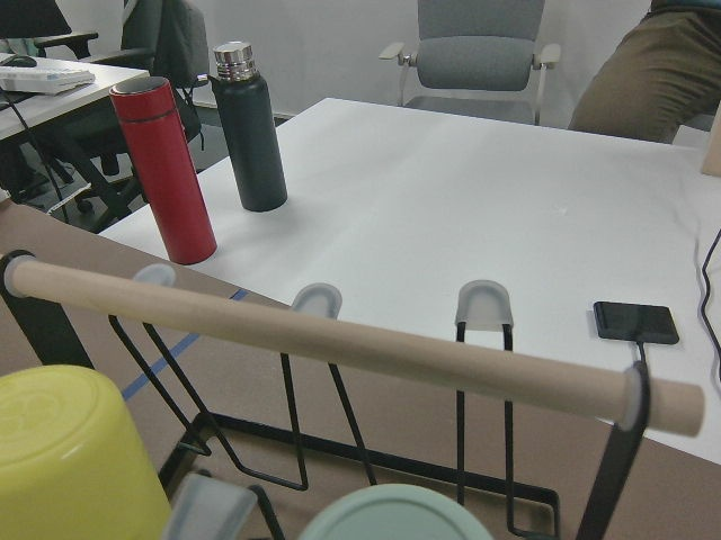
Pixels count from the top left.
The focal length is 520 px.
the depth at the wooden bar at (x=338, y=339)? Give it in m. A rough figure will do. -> The camera is 0.16 m from the wooden bar at (x=338, y=339).
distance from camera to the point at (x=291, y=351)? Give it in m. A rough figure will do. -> Roughly 0.17 m from the viewpoint.
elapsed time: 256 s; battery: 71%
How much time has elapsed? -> 256 s
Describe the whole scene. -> A black wire rack with a wooden rod stands in the foreground, with a yellow cup and a pale green rounded item near it. Behind it is a white table with a red bottle, a dark bottle and a small black device. Office chairs and part of a person in brown trousers are in the background.
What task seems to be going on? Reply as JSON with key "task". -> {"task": "placing cups on or taking them off a wire rack"}
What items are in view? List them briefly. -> Two bottles, wire rack with wooden rod, yellow cup, pale green item, small black device, tables, chairs, person
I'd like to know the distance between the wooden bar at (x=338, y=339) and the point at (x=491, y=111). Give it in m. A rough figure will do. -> I get 1.83 m.
